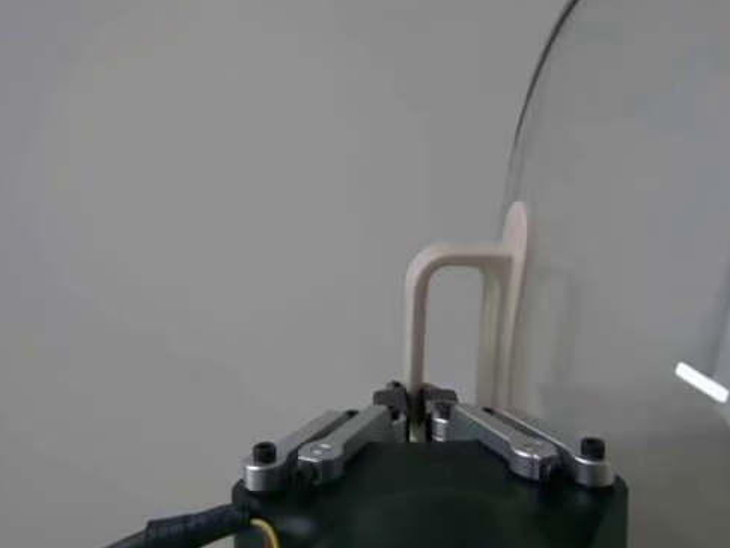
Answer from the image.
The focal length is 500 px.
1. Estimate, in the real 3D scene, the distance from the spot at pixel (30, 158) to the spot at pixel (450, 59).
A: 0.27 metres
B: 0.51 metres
B
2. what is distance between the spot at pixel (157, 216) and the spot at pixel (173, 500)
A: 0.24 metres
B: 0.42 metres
B
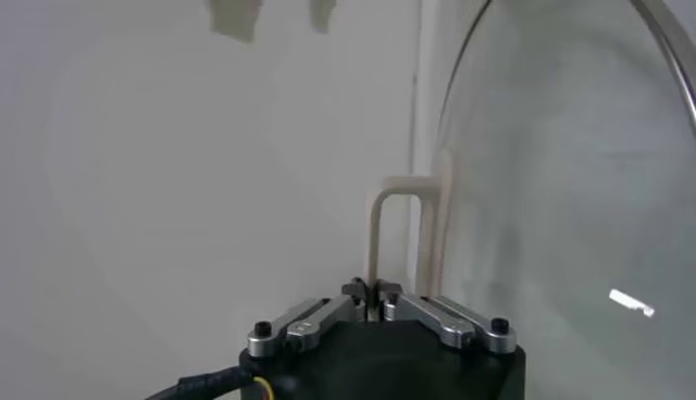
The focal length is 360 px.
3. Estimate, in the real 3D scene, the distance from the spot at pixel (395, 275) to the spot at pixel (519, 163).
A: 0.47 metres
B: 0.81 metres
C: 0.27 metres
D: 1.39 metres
A
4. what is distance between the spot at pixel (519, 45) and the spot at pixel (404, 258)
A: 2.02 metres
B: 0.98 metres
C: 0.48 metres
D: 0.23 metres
C
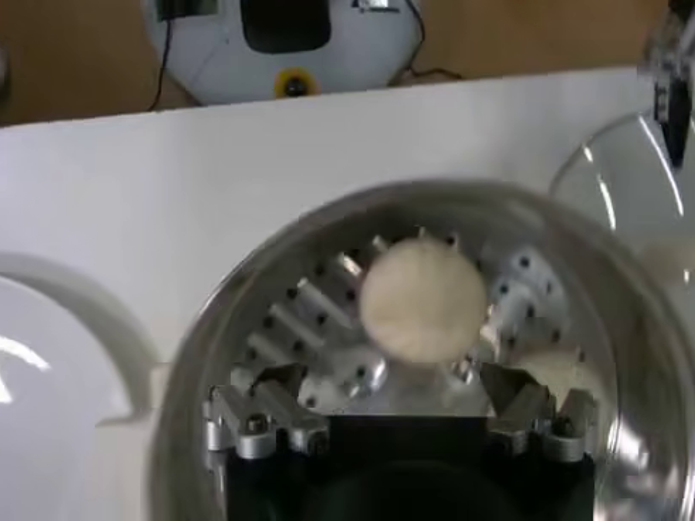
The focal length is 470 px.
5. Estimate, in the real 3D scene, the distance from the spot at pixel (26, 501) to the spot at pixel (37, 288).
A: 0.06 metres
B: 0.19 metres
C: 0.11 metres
B
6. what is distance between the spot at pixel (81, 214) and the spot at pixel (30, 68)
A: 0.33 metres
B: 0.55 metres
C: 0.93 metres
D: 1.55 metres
C
